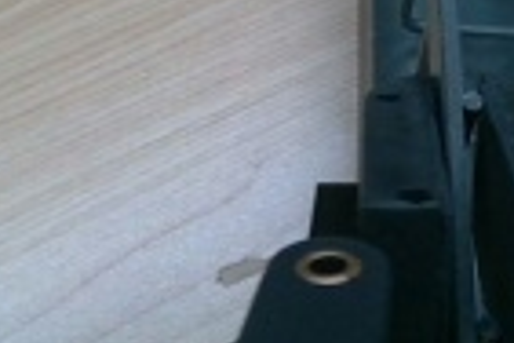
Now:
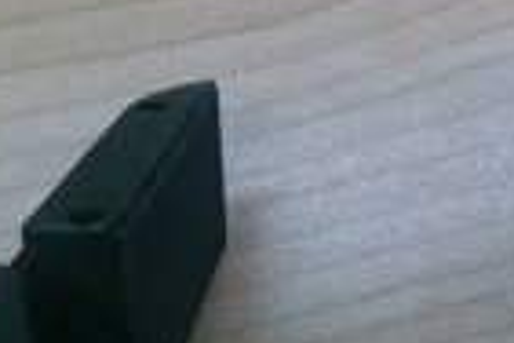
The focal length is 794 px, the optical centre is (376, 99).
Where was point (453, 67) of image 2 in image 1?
out of view
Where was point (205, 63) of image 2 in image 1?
out of view
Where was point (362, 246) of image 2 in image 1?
out of view
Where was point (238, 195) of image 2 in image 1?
out of view
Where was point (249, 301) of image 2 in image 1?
out of view
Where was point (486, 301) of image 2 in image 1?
out of view
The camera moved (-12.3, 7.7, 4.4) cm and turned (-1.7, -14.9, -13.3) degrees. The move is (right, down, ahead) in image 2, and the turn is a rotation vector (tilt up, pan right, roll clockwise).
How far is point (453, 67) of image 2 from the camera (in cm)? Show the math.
In image 1: out of view, so can't triangulate
Estimated depth: about 12.5 cm
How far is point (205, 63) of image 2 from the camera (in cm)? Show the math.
In image 1: out of view, so can't triangulate
Estimated depth: about 12.5 cm
